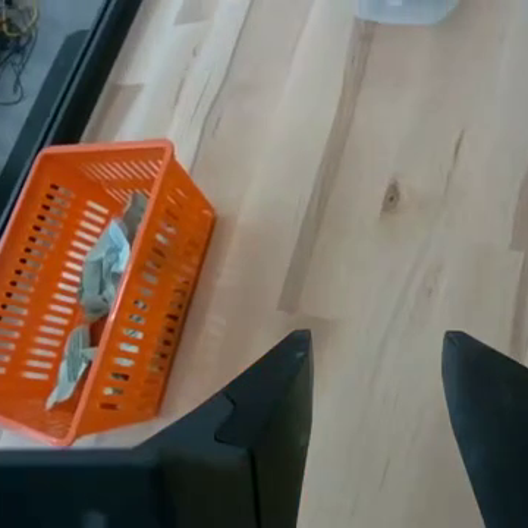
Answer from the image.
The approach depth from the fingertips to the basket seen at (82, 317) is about 0.172 m.
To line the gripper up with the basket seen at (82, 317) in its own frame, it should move 0.170 m to the left and 0.075 m down.
